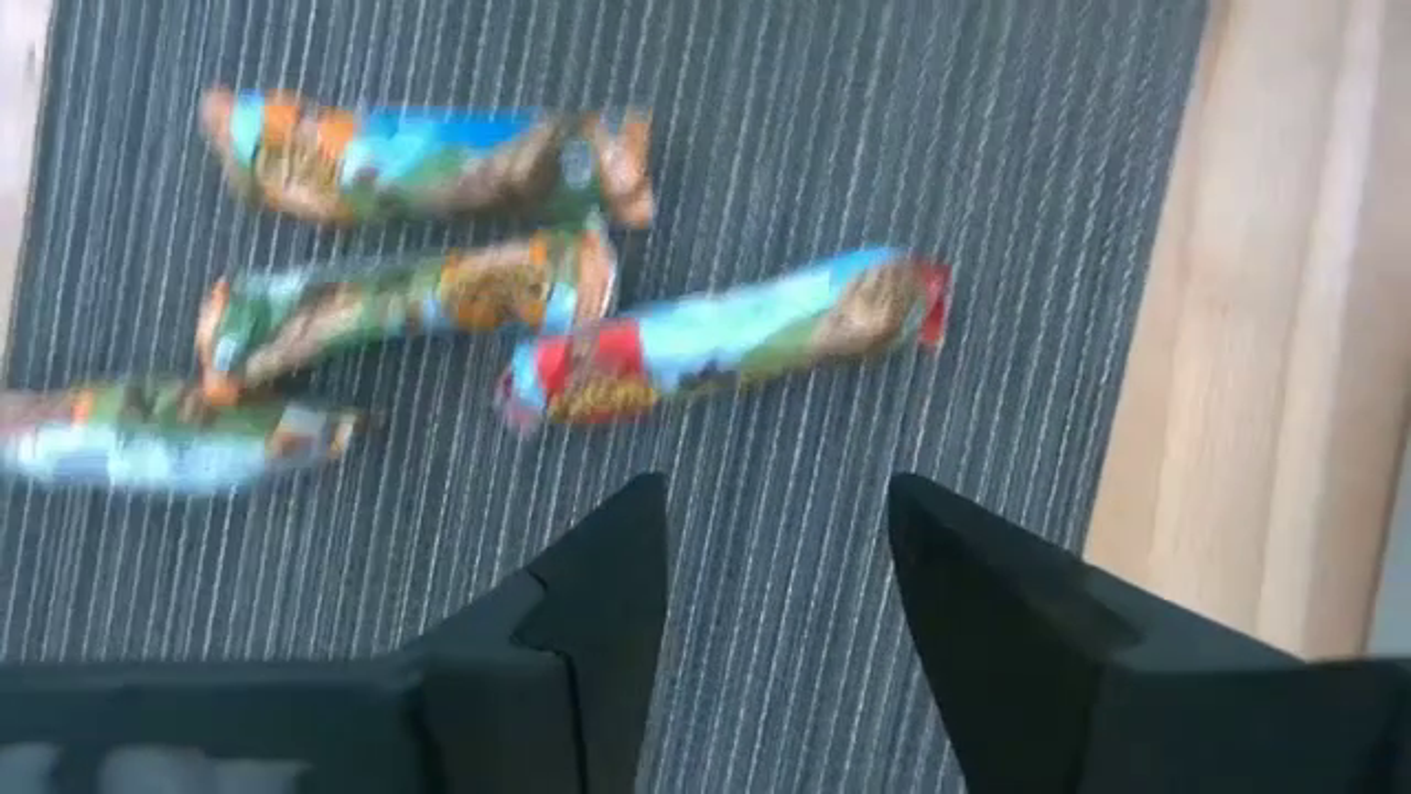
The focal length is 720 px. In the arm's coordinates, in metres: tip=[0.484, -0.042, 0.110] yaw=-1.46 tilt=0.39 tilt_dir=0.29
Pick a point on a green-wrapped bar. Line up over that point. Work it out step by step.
Green-wrapped bar: pixel (124, 437)
Going straight down, the gripper lands at: (762, 463)
Offset right in the picture ≈ -0.197 m
Offset up in the picture ≈ 0.008 m
Picture right, in the arm's axes = (cos(yaw), sin(yaw)) = (cos(-1.46), sin(-1.46)) = (0.111, -0.994)
Picture up, in the arm's axes = (-sin(yaw), cos(yaw)) = (0.994, 0.111)
Move = offset right × picture right + offset up × picture up = -0.197 × (0.111, -0.994) + 0.008 × (0.994, 0.111) = (-0.014, 0.197) m
Goal = tip + move = (0.484, -0.042) + (-0.014, 0.197) = (0.470, 0.155) m
Length of the move = √((-0.014)² + 0.197²) = 0.197 m
Already lined up (within 0.02 m)? 0.197 ≥ 0.02, so no
